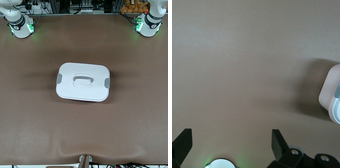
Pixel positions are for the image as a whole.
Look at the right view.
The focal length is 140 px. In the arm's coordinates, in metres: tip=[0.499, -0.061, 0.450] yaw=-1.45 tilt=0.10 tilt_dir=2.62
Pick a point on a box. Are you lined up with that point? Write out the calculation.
Box: at (339, 96)
Where the gripper would land: (244, 82)
Offset right in the picture ≈ 0.316 m
Offset up in the picture ≈ -0.025 m
Picture right, in the arm's axes = (cos(yaw), sin(yaw)) = (cos(-1.45), sin(-1.45)) = (0.121, -0.993)
Picture up, in the arm's axes = (-sin(yaw), cos(yaw)) = (0.993, 0.121)
Move = offset right × picture right + offset up × picture up = 0.316 × (0.121, -0.993) + (-0.025) × (0.993, 0.121) = (0.013, -0.317) m
Target = tip + move = (0.499, -0.061) + (0.013, -0.317) = (0.512, -0.378) m
Length of the move = √(0.013² + (-0.317)²) = 0.317 m
Lined up (within 0.02 m)? 0.317 ≥ 0.02, so no
